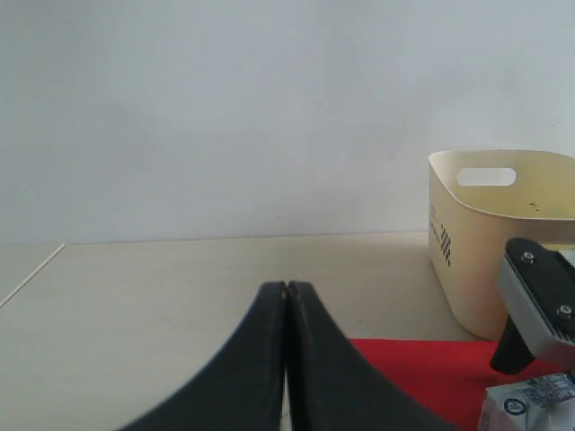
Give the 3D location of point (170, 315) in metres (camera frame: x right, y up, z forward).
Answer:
(-0.129, -0.134, 0.496)

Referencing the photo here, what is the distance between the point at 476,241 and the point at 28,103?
0.58m

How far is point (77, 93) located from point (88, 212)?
0.17 meters

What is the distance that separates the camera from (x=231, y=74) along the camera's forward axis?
1.895ft

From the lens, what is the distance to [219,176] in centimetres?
63.4

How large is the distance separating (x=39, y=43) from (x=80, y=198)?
0.709 feet

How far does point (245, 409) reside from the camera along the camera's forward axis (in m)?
0.06

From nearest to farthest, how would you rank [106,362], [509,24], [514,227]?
[514,227] < [106,362] < [509,24]

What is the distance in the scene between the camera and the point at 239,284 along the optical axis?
1.805 feet

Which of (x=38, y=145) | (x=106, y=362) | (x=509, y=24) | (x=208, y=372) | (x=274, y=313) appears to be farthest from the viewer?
(x=38, y=145)

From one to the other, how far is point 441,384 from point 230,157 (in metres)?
0.39

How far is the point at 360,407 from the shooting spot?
6.4 cm

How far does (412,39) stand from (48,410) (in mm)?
551

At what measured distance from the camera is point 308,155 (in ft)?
2.03

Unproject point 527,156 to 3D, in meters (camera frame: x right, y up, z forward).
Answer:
(0.297, 0.048, 0.549)

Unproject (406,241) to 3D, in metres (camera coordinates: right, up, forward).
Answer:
(0.172, -0.065, 0.631)

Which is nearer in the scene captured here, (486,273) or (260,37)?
(486,273)

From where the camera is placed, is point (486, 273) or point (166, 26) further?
point (166, 26)

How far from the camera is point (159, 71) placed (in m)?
0.58

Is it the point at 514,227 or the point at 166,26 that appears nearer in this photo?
the point at 514,227

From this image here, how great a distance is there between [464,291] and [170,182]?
1.360 ft

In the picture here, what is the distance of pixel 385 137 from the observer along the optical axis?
0.60 metres

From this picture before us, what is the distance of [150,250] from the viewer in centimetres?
65.4
